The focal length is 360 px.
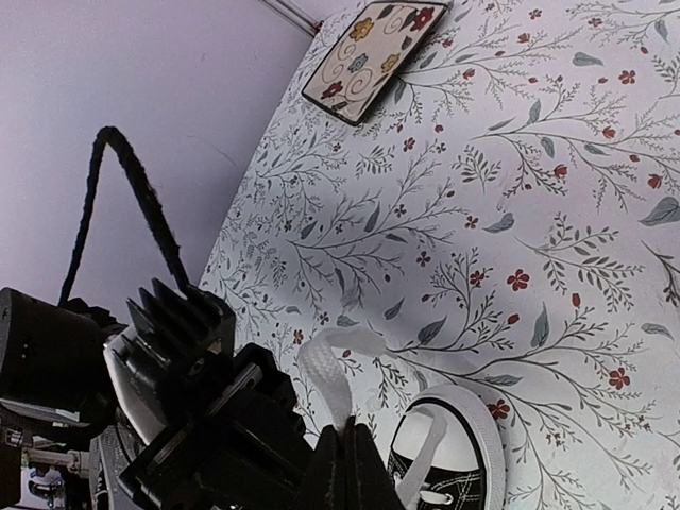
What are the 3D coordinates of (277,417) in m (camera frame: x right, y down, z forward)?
(-0.028, 0.072, 0.147)

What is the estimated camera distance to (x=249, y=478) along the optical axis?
0.12 m

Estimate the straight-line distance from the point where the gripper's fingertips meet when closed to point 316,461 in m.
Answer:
0.02

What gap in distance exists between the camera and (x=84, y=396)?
5.77 inches

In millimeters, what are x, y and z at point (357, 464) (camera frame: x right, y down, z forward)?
(3, 47, 70)

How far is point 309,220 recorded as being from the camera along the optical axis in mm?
465

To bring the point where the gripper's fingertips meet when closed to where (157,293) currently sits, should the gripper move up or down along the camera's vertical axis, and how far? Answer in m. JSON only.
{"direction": "up", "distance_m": 0.041}

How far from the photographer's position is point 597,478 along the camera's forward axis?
0.16 m

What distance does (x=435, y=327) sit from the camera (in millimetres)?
289

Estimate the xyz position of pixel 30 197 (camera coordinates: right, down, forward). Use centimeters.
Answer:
(-57.6, -10.3, 49.3)

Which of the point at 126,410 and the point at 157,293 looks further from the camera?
the point at 126,410

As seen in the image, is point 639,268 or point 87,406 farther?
point 639,268

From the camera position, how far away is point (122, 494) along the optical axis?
1.782 feet

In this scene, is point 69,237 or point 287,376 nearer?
point 287,376

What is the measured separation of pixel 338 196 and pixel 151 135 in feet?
1.42

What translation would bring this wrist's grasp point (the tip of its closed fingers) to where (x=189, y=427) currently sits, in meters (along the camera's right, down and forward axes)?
(-0.068, 0.025, 0.044)

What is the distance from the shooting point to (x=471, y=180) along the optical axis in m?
0.31

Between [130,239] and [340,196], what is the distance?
1.540ft

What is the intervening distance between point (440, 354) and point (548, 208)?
14.3 centimetres

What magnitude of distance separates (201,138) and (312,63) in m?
0.27

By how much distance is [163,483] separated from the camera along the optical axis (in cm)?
11.5

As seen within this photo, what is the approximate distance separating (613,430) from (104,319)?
1.114ft

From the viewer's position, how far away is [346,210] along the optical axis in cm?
41.8

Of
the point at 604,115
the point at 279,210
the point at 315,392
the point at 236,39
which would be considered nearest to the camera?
the point at 604,115

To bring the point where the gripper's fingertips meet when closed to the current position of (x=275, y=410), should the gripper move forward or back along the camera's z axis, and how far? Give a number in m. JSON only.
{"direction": "forward", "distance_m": 0.056}

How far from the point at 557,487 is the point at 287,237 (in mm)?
422

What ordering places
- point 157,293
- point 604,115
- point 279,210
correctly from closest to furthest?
point 157,293, point 604,115, point 279,210
